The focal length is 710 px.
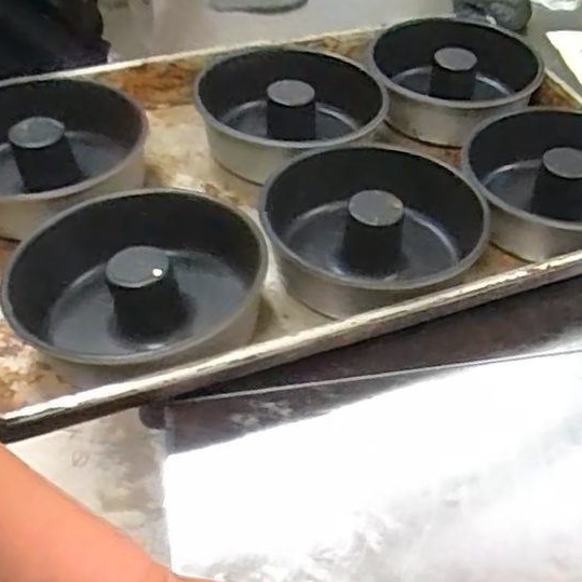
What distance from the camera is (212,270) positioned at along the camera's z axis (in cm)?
57.8

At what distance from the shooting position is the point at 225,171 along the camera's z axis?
0.678 metres

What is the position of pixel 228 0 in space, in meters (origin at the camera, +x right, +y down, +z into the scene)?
(-0.072, -0.358, 0.938)

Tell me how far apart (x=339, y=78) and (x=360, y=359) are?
0.337m

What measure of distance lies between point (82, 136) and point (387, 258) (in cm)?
33.8

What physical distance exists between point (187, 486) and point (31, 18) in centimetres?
67.2

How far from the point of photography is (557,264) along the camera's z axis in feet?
1.695

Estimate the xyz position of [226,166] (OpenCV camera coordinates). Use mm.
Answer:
(-56, -111, 676)

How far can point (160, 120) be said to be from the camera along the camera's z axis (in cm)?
72.8

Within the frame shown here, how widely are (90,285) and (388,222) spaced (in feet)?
0.762

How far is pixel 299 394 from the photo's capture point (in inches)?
19.55

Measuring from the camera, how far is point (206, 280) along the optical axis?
1.890ft

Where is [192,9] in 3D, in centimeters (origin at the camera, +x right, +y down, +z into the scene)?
(-15.0, -44.7, 121.6)

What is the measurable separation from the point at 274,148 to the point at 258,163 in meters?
0.025

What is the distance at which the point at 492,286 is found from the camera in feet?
1.674

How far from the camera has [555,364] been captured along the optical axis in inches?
20.00

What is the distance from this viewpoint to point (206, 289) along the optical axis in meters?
0.574
